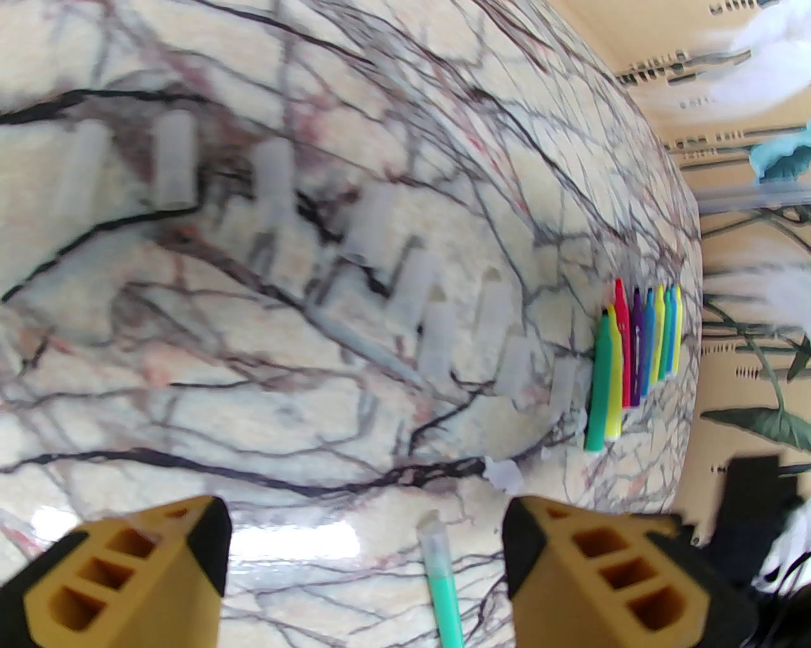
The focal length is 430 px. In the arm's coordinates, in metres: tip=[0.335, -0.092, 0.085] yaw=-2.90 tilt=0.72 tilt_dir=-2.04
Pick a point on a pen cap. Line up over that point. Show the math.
Pen cap: pixel (432, 534)
Spot straight below the gripper: (246, 435)
Error right in the picture ~ 0.098 m
Error up in the picture ~ -0.070 m
Picture right, in the arm's axes = (cos(yaw), sin(yaw)) = (cos(-2.90), sin(-2.90)) = (-0.971, -0.239)
Picture up, in the arm's axes = (-sin(yaw), cos(yaw)) = (0.239, -0.971)
Move = error right * picture right + error up * picture up = 0.098 * (-0.971, -0.239) + (-0.070) * (0.239, -0.971) = (-0.112, 0.045) m
Goal = tip + move = (0.335, -0.092) + (-0.112, 0.045) = (0.223, -0.047) m
Length of the move = sqrt((-0.112)**2 + 0.045**2) = 0.121 m
Lined up before moving (within 0.02 m)? 0.121 >= 0.02, so no
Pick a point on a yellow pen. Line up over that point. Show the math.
Yellow pen: pixel (615, 388)
Spot straight below the gripper: (246, 435)
Error right in the picture ~ 0.299 m
Error up in the picture ~ -0.008 m, ignoring height (the point only appears above the landing spot because of the viewpoint)
Picture right, in the arm's axes = (cos(yaw), sin(yaw)) = (cos(-2.90), sin(-2.90)) = (-0.971, -0.239)
Picture up, in the arm's axes = (-sin(yaw), cos(yaw)) = (0.239, -0.971)
Move = error right * picture right + error up * picture up = 0.299 * (-0.971, -0.239) + (-0.008) * (0.239, -0.971) = (-0.292, -0.064) m
Goal = tip + move = (0.335, -0.092) + (-0.292, -0.064) = (0.043, -0.156) m
Length of the move = sqrt((-0.292)**2 + (-0.064)**2) = 0.299 m
Lined up before moving (within 0.02 m)? 0.299 >= 0.02, so no
